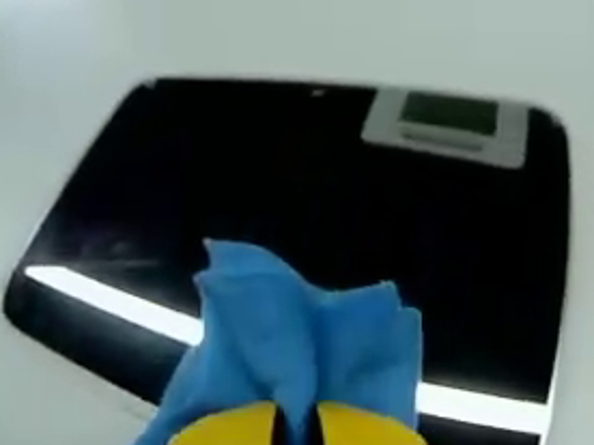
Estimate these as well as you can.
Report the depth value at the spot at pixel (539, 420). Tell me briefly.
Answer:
11.0 centimetres, roughly.
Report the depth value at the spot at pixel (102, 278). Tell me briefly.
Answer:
17.5 centimetres, roughly.
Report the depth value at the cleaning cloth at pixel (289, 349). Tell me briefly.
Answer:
11.5 centimetres, roughly.
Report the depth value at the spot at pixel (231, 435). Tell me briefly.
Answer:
9.2 centimetres, roughly.
